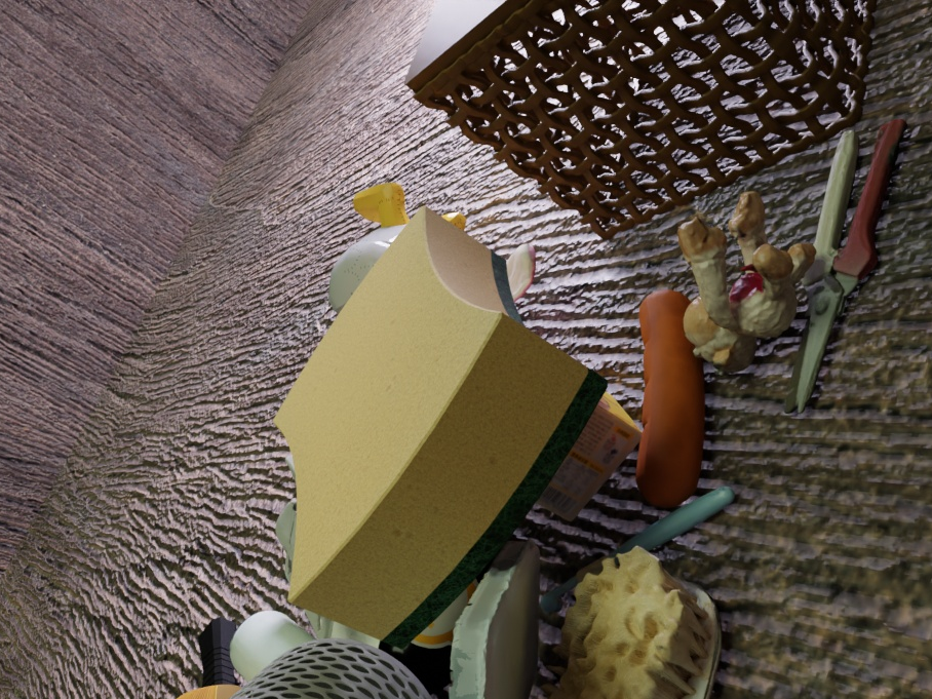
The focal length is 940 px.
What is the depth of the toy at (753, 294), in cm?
57.4
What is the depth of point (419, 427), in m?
0.556
